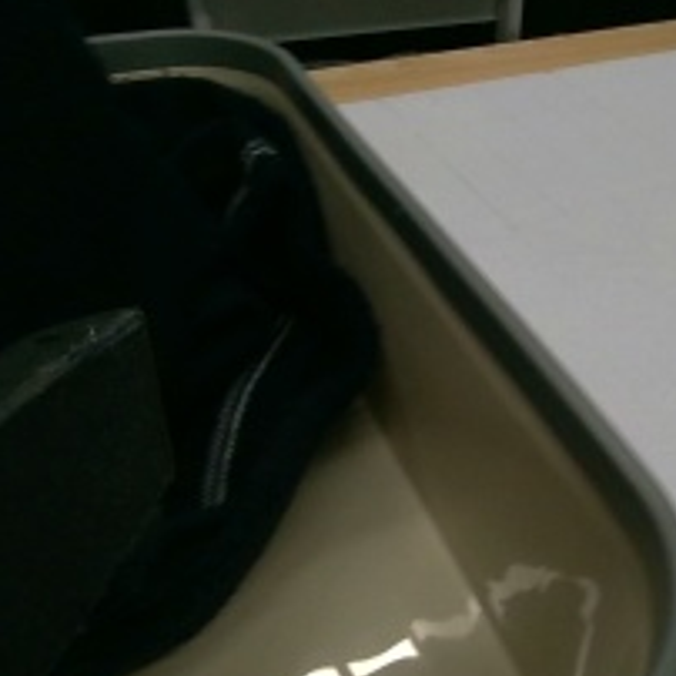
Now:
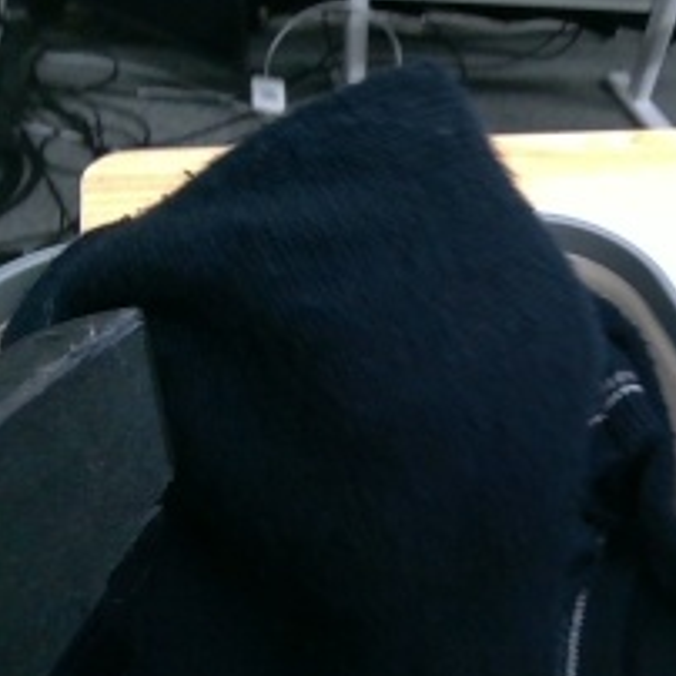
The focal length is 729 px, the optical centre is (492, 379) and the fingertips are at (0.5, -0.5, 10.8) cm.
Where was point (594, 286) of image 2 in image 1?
[245, 94]
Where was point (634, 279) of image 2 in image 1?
[274, 76]
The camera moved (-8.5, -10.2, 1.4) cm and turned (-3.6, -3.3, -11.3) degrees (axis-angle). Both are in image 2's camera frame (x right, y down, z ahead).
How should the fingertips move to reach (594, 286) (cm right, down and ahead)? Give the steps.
Same point in image 1: (245, 94)
Lens distortion: small
With the camera's turn undone = (245, 94) rotated by (3.6, 3.3, 11.3) degrees = (350, 5)
Parallax in y = 5 - 286 = -281 px
Pixels from centre = 5 - 379 = -374 px
Depth = (focal length * move down - pixels from centre * move ahead) / parallax = (729 * (-10.2) - (-374) * 1.4) / (-281) = (-7435.8 - (-523.6)) / (-281) = -6912.2 / (-281) = 24.6 cm
Right of the camera = (x - centre x) * depth / focal length = (594 - 492) * 24.6 / 729 = 3.4 cm
Down from the camera = (y - centre y) * depth / focal length = (286 - 379) * 24.6 / 729 = -3.1 cm
From the fingertips = (right, down, depth) - fingertips = (3.4, -3.1, 24.6) - (0.5, -0.5, 10.8) = (2.9, -2.6, 13.8) cm
Between the fingers? no
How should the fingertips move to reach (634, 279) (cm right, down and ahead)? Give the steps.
Same point in image 1: (274, 76)
Lens distortion: small
With the camera's turn undone = (274, 76) rotated by (3.6, 3.3, 11.3) degrees = (382, -8)
Parallax in y = -8 - 279 = -287 px
Pixels from centre = -8 - 379 = -387 px
Depth = (focal length * move down - pixels from centre * move ahead) / parallax = (729 * (-10.2) - (-387) * 1.4) / (-287) = (-7435.8 - (-541.8)) / (-287) = -6894 / (-287) = 24.0 cm
Right of the camera = (x - centre x) * depth / focal length = (634 - 492) * 24.0 / 729 = 4.7 cm
Down from the camera = (y - centre y) * depth / focal length = (279 - 379) * 24.0 / 729 = -3.3 cm
From the fingertips = (right, down, depth) - fingertips = (4.7, -3.3, 24.0) - (0.5, -0.5, 10.8) = (4.2, -2.8, 13.2) cm
Between the fingers? no
